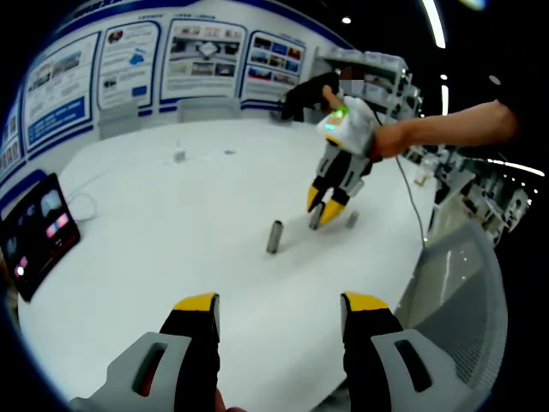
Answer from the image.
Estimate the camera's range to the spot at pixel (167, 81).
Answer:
Close to 1.328 meters.
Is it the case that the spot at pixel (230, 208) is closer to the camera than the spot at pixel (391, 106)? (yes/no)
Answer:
Yes.
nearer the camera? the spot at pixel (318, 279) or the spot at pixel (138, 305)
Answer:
Closer: the spot at pixel (138, 305)
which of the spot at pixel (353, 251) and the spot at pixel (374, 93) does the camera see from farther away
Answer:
The spot at pixel (374, 93) is farther.
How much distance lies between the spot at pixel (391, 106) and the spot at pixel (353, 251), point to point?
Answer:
About 2.312 meters apart.
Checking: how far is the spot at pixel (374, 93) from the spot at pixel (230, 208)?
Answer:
The distance is about 2.673 meters.
